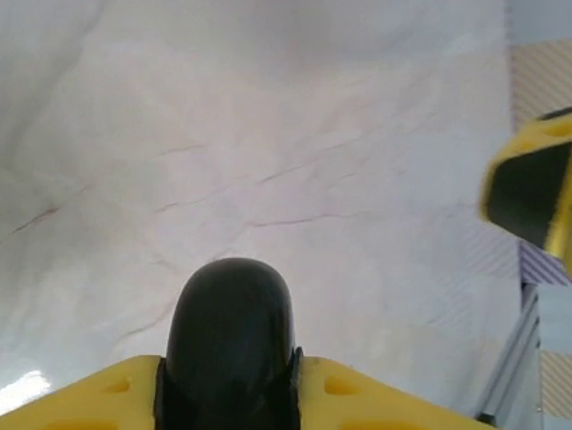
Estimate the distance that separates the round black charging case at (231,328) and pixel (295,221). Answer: ~0.151 metres
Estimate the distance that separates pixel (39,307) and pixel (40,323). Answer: ~0.004 metres
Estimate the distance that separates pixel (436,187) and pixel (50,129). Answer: ~0.284 metres
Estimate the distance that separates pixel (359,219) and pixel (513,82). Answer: ~0.393 metres
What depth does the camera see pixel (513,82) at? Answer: ~0.586 metres
